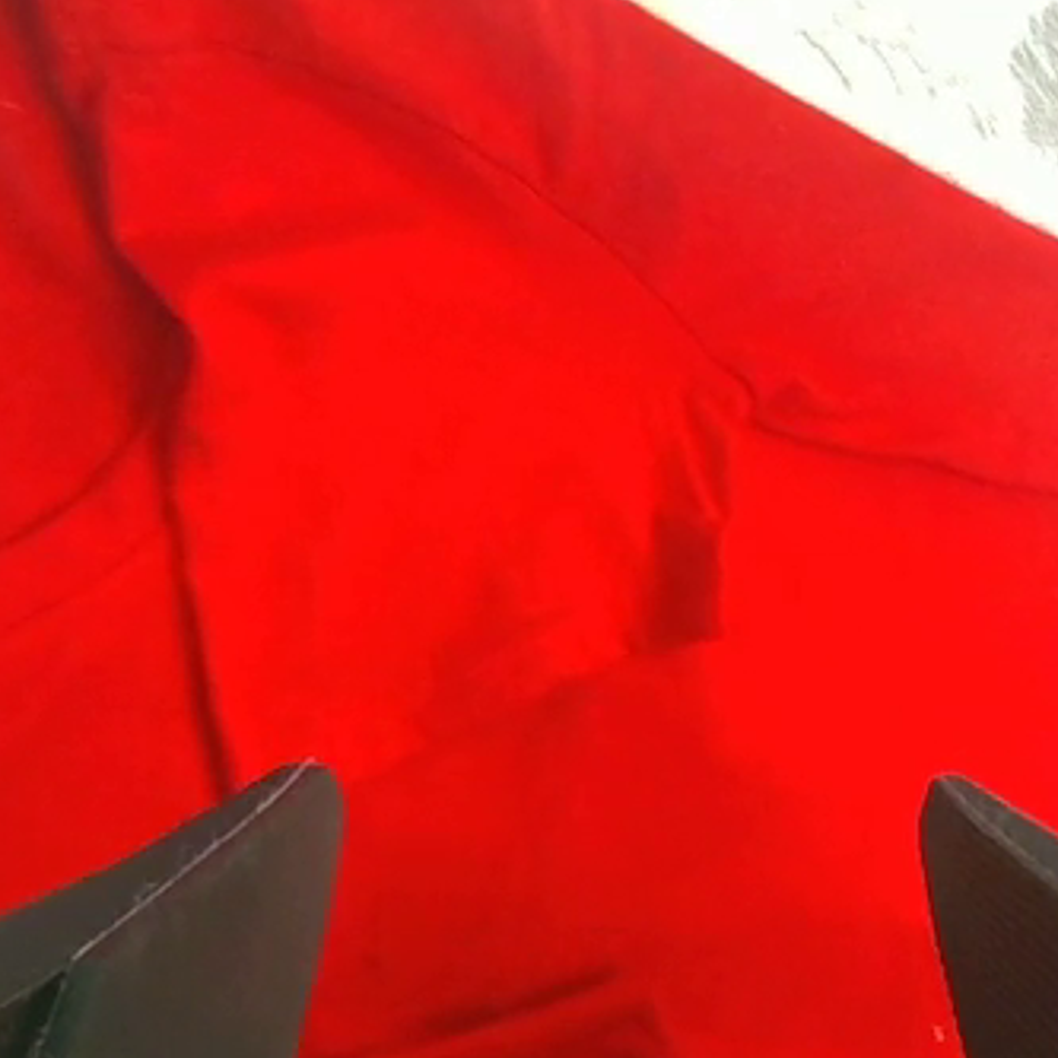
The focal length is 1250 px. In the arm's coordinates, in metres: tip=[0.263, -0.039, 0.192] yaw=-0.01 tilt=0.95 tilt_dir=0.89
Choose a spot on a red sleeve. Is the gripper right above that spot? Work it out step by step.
Red sleeve: at (897, 319)
Spot straight below the gripper: (123, 614)
Offset right in the picture ≈ 0.258 m
Offset up in the picture ≈ 0.077 m
Picture right, in the arm's axes = (cos(yaw), sin(yaw)) = (cos(-0.01), sin(-0.01)) = (1.000, -0.010)
Picture up, in the arm's axes = (-sin(yaw), cos(yaw)) = (0.010, 1.000)
Move = offset right × picture right + offset up × picture up = 0.258 × (1.000, -0.010) + 0.077 × (0.010, 1.000) = (0.259, 0.074) m
Target = tip + move = (0.263, -0.039) + (0.259, 0.074) = (0.522, 0.035) m
Length of the move = √(0.259² + 0.074²) = 0.269 m
Lined up (within 0.02 m)? 0.269 ≥ 0.02, so no
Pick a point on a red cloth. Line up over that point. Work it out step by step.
Red cloth: at (389, 373)
Spot straight below the gripper: (123, 614)
Offset right in the picture ≈ 0.066 m
Offset up in the picture ≈ 0.055 m
Picture right, in the arm's axes = (cos(yaw), sin(yaw)) = (cos(-0.01), sin(-0.01)) = (1.000, -0.010)
Picture up, in the arm's axes = (-sin(yaw), cos(yaw)) = (0.010, 1.000)
Move = offset right × picture right + offset up × picture up = 0.066 × (1.000, -0.010) + 0.055 × (0.010, 1.000) = (0.067, 0.054) m
Target = tip + move = (0.263, -0.039) + (0.067, 0.054) = (0.330, 0.015) m
Length of the move = √(0.067² + 0.054²) = 0.086 m
Already lined up (within 0.02 m)? 0.086 ≥ 0.02, so no
